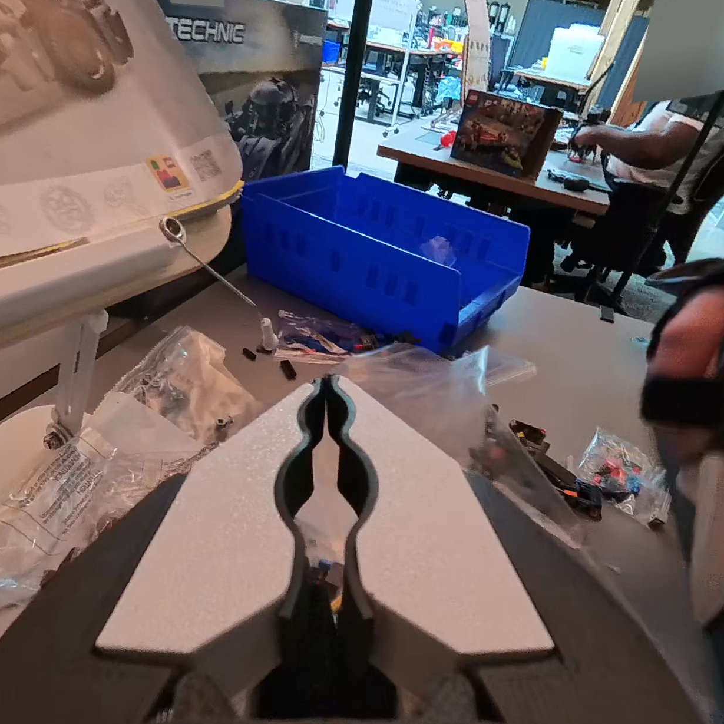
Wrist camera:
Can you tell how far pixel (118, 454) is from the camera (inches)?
11.7 in
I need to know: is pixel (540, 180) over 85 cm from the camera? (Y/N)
Y
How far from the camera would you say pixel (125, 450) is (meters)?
0.301 m
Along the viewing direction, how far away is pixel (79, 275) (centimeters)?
17.6 cm
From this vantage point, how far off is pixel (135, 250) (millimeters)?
198 mm
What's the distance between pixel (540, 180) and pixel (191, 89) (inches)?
65.3 in
